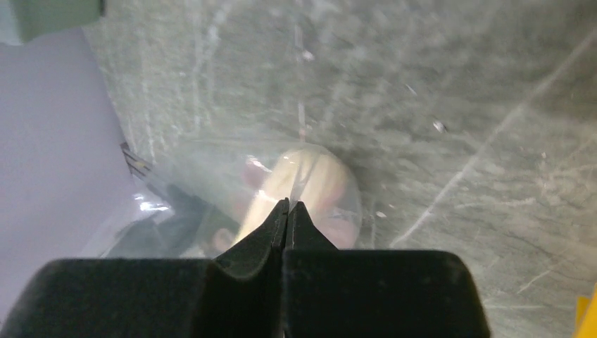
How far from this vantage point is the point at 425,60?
0.182m

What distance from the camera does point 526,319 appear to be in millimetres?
210

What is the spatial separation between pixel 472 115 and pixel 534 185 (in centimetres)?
5.2

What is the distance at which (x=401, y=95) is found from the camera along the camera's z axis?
201mm

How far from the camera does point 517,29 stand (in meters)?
0.148

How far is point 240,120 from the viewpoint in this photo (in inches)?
13.18

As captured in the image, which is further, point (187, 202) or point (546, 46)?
point (187, 202)

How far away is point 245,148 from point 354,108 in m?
0.163

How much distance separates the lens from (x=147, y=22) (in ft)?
1.237

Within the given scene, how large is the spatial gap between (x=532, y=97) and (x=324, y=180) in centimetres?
15.2

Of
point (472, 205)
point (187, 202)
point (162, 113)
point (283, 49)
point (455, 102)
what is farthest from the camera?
point (187, 202)

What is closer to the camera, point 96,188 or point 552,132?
point 552,132

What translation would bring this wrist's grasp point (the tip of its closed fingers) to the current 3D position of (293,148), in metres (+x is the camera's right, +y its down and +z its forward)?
(-0.004, -0.037, 0.146)

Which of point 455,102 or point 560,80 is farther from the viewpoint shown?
point 455,102

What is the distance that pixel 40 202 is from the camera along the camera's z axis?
0.591m

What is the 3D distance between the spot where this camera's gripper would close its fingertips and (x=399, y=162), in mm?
109

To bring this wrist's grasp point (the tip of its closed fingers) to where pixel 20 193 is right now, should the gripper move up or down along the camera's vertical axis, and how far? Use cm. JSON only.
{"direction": "down", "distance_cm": 3.0}

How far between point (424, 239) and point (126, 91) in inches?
20.77

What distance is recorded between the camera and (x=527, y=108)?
0.519 feet

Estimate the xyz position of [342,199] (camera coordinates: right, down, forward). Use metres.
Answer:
(0.033, 0.027, 0.259)

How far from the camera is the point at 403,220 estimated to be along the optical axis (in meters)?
0.245

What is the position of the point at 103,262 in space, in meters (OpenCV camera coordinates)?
(-0.023, 0.011, 0.034)

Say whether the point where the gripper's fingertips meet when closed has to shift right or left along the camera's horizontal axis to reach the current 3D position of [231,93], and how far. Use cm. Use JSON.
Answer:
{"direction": "left", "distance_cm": 7.1}

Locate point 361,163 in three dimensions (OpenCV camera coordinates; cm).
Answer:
(4.7, -0.4, 24.8)

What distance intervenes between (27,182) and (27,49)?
0.240 metres

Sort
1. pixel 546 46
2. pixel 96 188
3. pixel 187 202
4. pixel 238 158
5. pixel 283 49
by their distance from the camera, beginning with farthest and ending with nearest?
pixel 96 188 > pixel 187 202 > pixel 238 158 > pixel 283 49 > pixel 546 46

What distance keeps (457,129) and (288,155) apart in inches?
6.13
